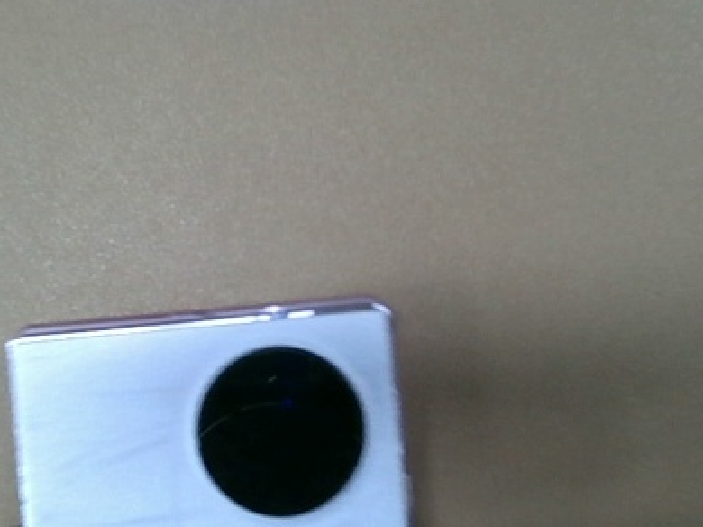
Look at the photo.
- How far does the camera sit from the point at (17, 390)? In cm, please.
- 12.6 centimeters, roughly.
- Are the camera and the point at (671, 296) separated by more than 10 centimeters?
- yes
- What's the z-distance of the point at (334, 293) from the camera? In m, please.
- Maybe 0.148 meters.
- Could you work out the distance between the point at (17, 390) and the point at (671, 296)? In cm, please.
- Around 13.3 centimeters.
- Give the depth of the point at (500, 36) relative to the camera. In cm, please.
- Estimated at 15.3 centimeters.
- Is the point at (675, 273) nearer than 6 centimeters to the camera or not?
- no
